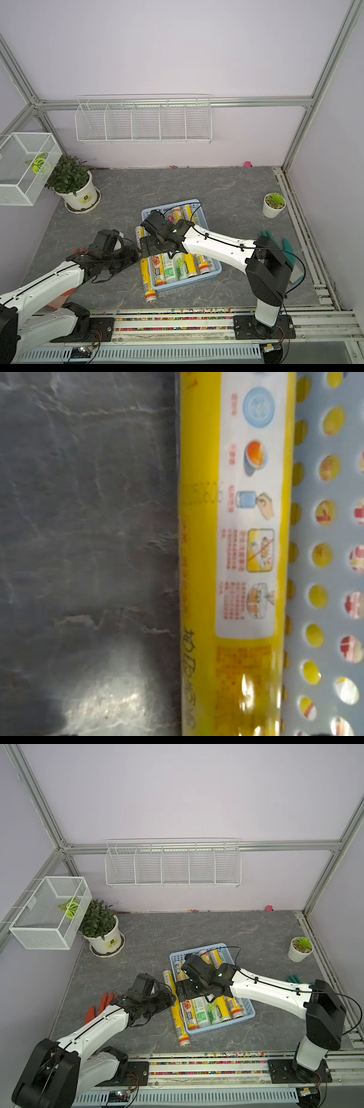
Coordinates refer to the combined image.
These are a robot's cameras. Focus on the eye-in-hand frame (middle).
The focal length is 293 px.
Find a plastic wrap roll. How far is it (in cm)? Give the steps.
Location: (232, 643)
Endpoints: (180, 588), (286, 588)
Apparent span = 286 - 180 = 106 px
Actual span ≈ 3.5 cm
Depth = focal length * actual span / apparent span = 293 * 3.5 / 106 = 9.7 cm
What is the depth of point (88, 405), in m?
0.09
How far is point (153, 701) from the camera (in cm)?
12.5
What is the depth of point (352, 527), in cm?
9.8
